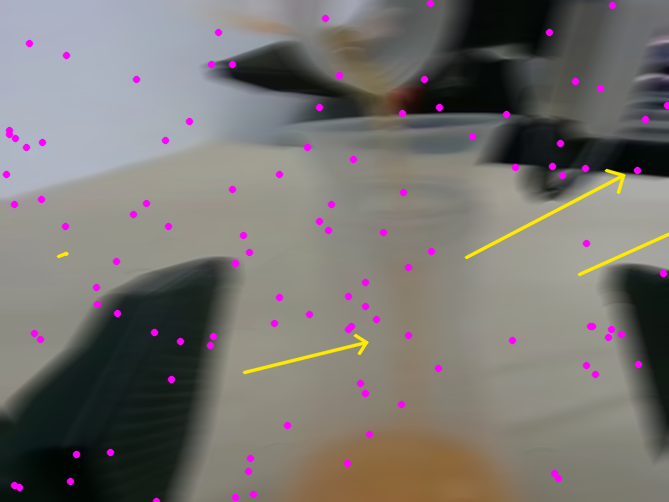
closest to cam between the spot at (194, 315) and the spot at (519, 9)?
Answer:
the spot at (194, 315)
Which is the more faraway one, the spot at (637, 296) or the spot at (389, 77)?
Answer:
the spot at (389, 77)
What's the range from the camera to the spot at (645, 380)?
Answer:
8.7 cm
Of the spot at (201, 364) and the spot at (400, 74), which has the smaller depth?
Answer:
the spot at (201, 364)
